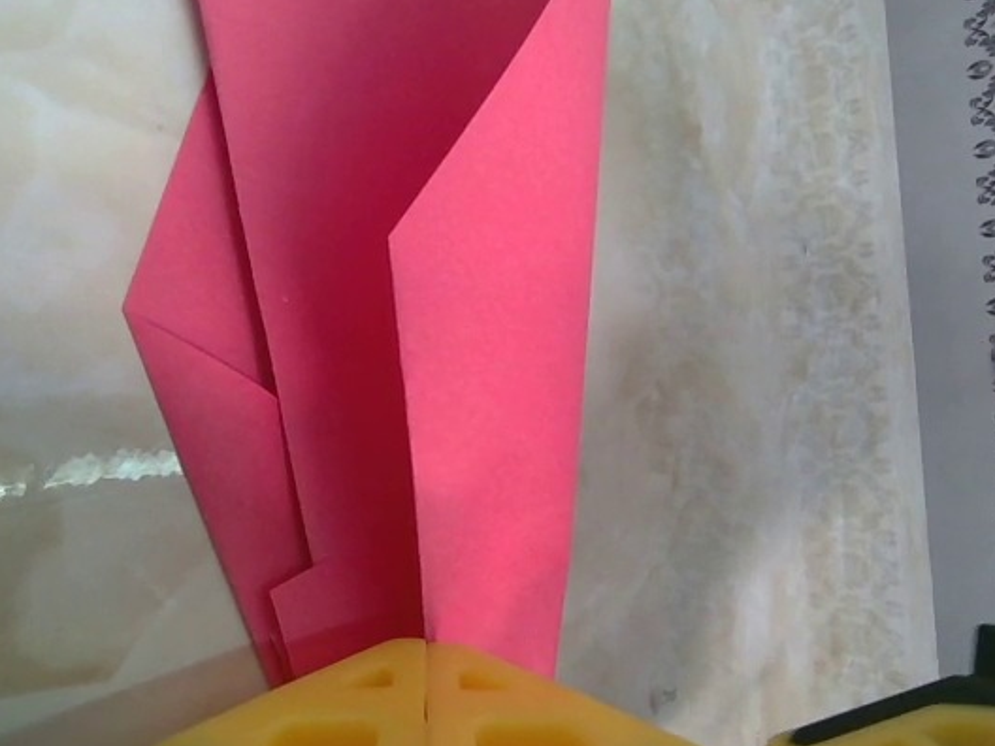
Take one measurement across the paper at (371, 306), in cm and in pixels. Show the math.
True size ~ 5.8 cm
Opposite edges: (133, 290), (584, 321)
Size in pixels = sqrt((584 - 133)**2 + (321 - 290)**2) = 452 px
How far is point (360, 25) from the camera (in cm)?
9.0
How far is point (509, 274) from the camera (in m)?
0.09
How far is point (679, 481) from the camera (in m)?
0.19
